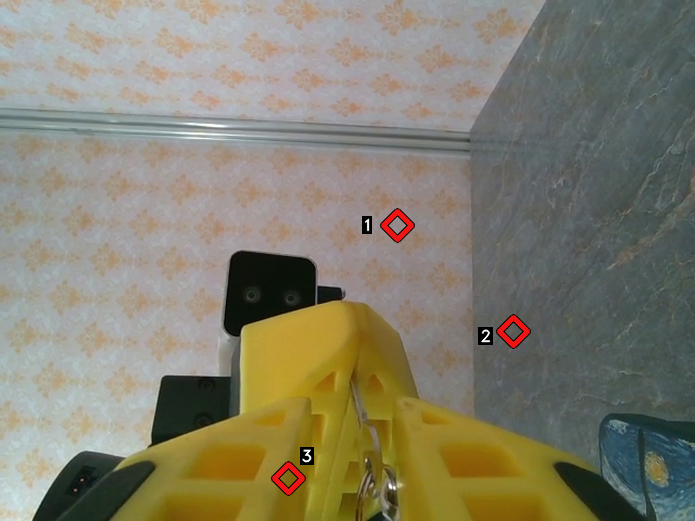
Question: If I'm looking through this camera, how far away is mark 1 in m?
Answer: Looks like 0.79 m.

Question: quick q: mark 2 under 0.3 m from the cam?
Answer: no

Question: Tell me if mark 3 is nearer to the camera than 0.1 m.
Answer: yes

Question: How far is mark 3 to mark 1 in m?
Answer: About 0.74 m.

